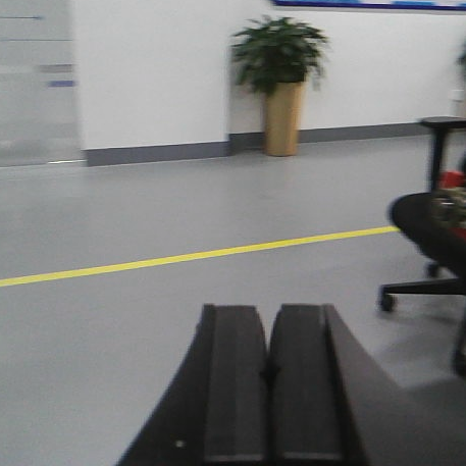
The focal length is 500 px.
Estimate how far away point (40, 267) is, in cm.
204.3
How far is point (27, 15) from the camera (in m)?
2.977
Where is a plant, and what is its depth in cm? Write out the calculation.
Position in the image: (278, 50)
Edge pixels: (232, 53), (320, 58)
Size in the image = √((320 - 232)² + (58 - 53)²) = 88 px
Physical size ≈ 60.6 cm
Distance from the camera = focal length × physical size / size in the image = 500 × 60.6 / 88 = 344.3 cm
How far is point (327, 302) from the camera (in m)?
1.858
